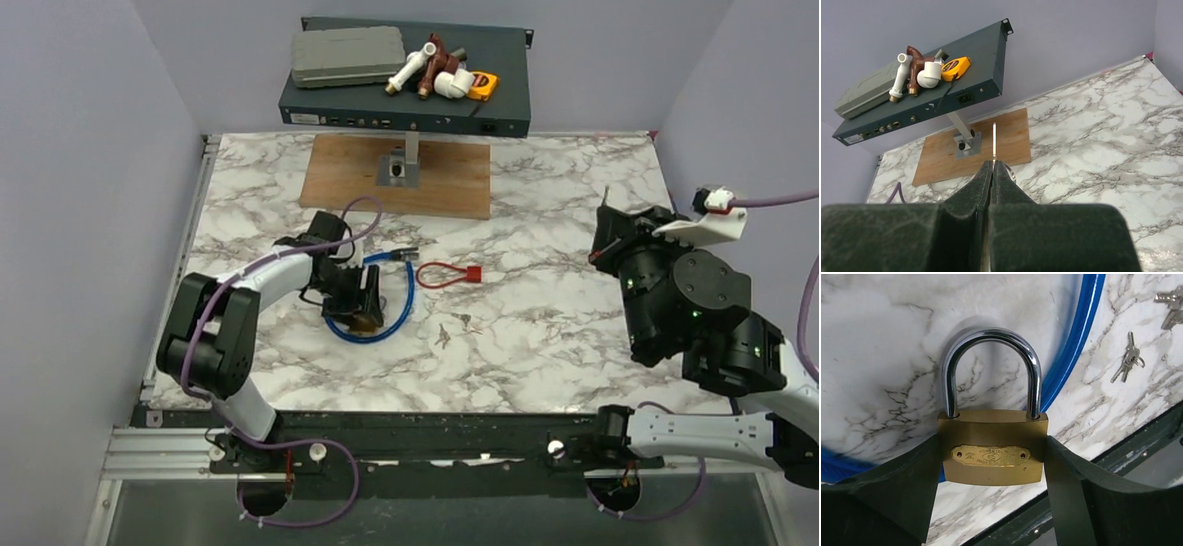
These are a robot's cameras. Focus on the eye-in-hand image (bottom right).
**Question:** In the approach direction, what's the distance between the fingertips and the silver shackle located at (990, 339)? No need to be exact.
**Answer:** roughly 2 cm

